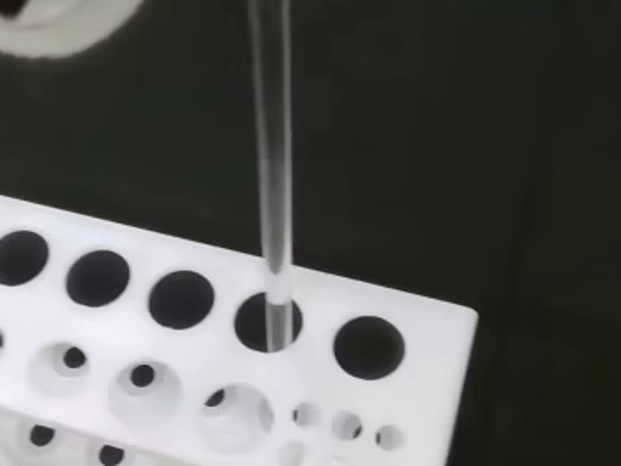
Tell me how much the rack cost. Can't tell from the photo.
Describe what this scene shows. A test tube rack with rows of round holes sits at an angle against a dark background. A clear, slender tube reaches down from the top of the view, with its lower end at one of the large holes. Part of a pale, rounded object shows in the top left corner.
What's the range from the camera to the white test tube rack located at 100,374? 33.0 centimetres
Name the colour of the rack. The rack is white.
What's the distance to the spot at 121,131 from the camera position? 48.7 centimetres
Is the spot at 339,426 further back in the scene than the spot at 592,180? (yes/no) no
